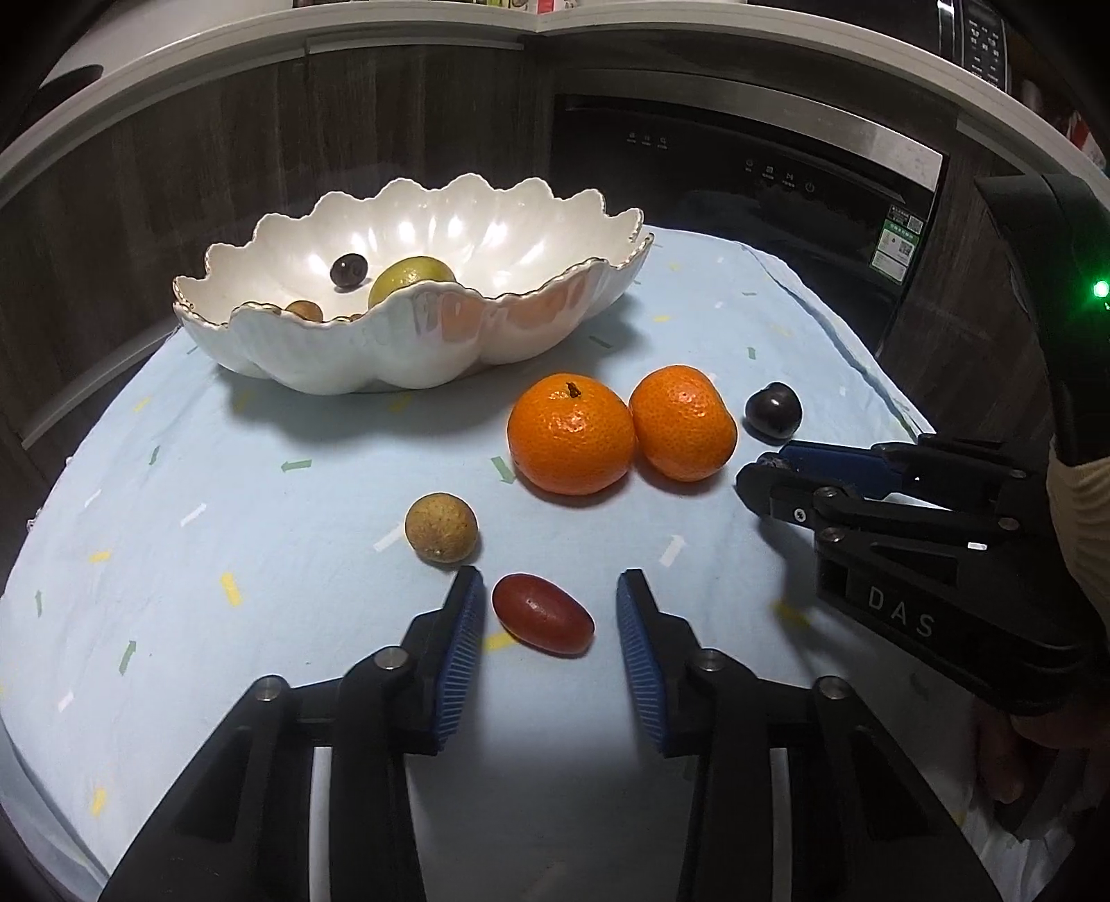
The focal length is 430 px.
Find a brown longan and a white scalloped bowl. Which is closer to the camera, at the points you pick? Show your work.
Brown longan: pixel (441, 528), depth ≈ 12.2 cm
White scalloped bowl: pixel (528, 327), depth ≈ 15.9 cm
Compare the depths: 12.2 < 15.9
Closer to the camera: brown longan
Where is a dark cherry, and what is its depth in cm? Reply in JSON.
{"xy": [349, 269], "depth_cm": 25.1}
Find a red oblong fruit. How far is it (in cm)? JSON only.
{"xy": [543, 613], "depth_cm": 10.9}
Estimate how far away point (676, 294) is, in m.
0.292
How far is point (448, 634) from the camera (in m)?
0.085
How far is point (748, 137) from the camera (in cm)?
35.1
